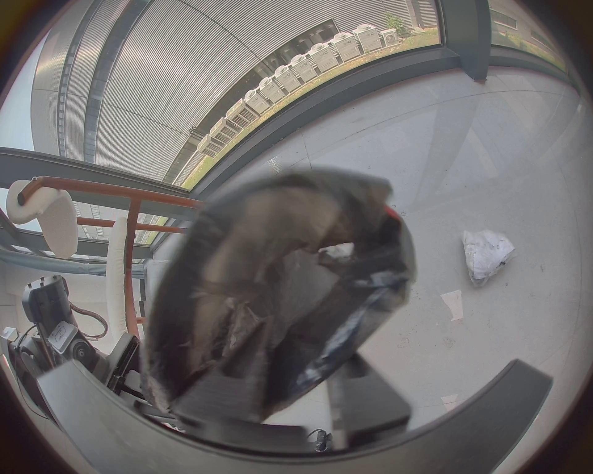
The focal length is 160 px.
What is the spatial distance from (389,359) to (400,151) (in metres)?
0.523

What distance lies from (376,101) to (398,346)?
0.685m

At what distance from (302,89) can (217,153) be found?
1.542ft

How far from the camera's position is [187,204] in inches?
17.06

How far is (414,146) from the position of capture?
12.44 inches

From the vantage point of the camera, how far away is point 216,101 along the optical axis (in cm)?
41.8

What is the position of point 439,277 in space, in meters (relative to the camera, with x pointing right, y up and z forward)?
(0.317, -0.088, 0.270)

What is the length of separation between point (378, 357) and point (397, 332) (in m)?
0.084

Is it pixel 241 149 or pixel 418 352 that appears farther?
pixel 241 149

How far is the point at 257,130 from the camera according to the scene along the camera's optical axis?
0.574m

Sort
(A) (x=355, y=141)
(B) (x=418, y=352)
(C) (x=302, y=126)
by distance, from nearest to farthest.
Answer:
(B) (x=418, y=352), (A) (x=355, y=141), (C) (x=302, y=126)

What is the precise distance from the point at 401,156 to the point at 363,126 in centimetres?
15.2

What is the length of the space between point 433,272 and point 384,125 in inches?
15.85

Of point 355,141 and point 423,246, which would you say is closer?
point 423,246

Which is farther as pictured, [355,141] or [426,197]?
[355,141]

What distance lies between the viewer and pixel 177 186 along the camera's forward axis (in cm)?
81.6

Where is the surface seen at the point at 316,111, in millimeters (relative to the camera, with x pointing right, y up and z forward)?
(73, 424, 452)

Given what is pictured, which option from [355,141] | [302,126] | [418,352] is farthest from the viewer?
[302,126]

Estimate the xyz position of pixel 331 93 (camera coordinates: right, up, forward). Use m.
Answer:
(0.117, 0.463, 0.401)

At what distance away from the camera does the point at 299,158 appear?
508 mm

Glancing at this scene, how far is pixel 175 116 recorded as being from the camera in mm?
416

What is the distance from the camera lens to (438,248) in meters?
0.279

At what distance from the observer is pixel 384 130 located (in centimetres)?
36.0
